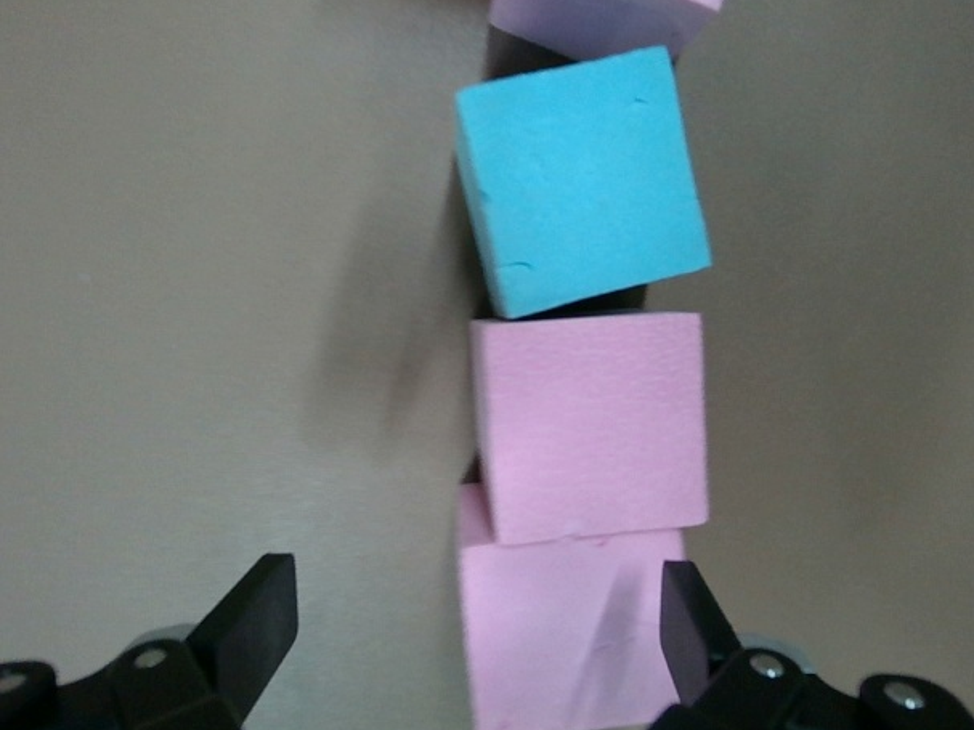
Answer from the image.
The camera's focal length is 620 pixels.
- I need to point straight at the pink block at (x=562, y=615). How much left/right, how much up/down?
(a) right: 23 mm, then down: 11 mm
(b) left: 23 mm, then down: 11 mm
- a
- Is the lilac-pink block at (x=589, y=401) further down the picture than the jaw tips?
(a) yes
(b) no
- b
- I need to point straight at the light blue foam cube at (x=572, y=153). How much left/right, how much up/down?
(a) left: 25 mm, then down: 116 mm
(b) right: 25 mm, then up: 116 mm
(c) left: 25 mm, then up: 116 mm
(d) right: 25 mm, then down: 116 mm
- b
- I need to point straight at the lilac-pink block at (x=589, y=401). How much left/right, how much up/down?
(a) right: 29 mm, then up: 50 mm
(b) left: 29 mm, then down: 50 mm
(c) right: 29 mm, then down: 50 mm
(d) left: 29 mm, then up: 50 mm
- a
